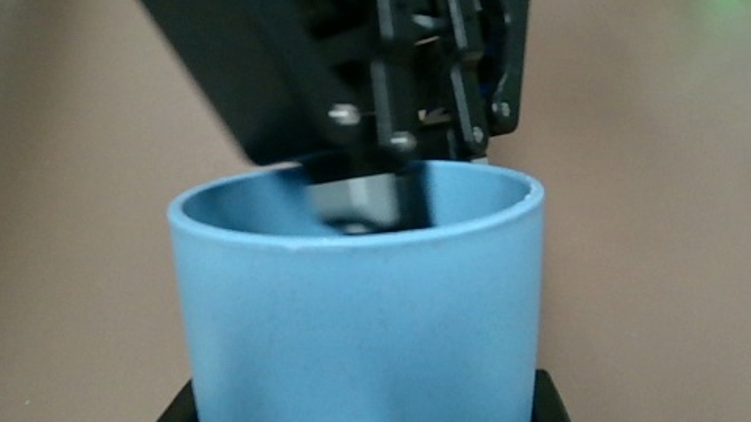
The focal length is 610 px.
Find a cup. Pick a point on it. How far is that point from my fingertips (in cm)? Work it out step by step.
Where the fingertips would meet: at (374, 390), depth ≈ 16.4 cm
Cup: at (361, 360), depth ≈ 9.6 cm
Forward = object depth − fingertip depth = 9.6 − 16.4 = -6.8 cm
Right of the fingertips ≈ 0.2 cm
Down from the fingertips ≈ -3.1 cm
Distance = √(forward² + right² + down²) = √((-6.8)² + 0.2² + (-3.1)²) = 7.5 cm
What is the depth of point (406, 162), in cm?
15.1
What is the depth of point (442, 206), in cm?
15.6
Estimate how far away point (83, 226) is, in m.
0.537
